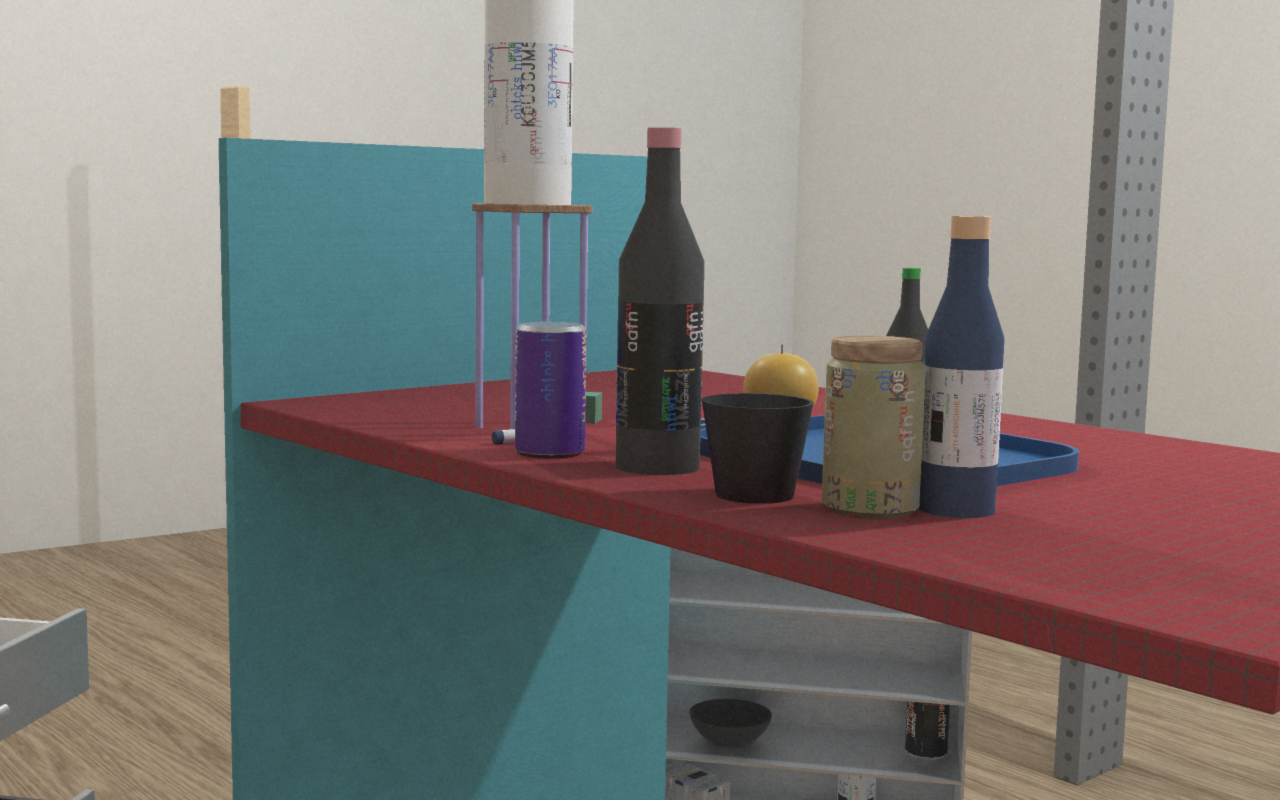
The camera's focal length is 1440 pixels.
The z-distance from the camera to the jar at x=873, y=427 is 4 ft.
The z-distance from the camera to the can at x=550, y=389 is 4 ft.
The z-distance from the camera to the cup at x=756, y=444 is 4 ft.
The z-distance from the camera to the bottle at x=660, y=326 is 4 ft.
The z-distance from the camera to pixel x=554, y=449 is 4 ft.
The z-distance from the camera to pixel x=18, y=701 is 5 ft.
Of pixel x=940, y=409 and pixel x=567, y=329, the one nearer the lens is pixel x=940, y=409.
